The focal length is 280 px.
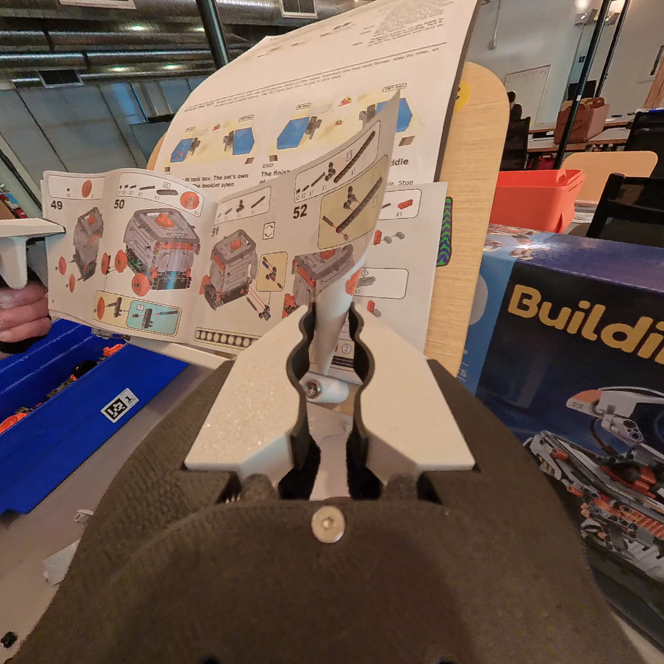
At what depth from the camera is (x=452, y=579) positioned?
4.3cm

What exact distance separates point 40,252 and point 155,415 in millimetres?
240

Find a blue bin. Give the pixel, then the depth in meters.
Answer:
[72, 413], 0.332 meters

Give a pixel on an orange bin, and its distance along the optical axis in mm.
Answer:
(531, 197), 1215 mm

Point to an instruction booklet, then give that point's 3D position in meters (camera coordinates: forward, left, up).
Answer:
(150, 251), at (0.222, 0.144, 0.064)

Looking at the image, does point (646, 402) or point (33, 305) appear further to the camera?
point (33, 305)

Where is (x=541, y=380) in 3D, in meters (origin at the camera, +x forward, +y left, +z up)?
(0.166, -0.125, -0.029)

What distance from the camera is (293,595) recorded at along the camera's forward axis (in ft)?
0.136

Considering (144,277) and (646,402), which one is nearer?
(646,402)

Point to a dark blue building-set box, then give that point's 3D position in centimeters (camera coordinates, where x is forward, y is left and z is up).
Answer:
(574, 341), at (14.5, -12.6, -0.5)

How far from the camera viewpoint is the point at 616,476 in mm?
155

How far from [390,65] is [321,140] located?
0.067 meters

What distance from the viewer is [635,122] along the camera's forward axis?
2233 millimetres

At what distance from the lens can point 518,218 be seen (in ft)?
4.251

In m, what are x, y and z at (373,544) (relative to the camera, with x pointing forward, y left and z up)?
(0.047, -0.007, -0.036)

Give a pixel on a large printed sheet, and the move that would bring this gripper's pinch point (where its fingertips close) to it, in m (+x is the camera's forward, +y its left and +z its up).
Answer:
[323,107], offset (0.059, 0.007, 0.155)

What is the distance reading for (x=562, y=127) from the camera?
9.088 feet

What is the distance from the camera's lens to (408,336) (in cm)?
16.0

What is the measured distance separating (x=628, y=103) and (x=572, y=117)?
12.888ft

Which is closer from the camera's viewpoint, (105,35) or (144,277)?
(144,277)

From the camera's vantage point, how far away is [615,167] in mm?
1317

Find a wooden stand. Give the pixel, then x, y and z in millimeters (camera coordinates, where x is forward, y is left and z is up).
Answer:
(463,215), at (163, -77, 68)

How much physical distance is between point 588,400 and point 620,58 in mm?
7144
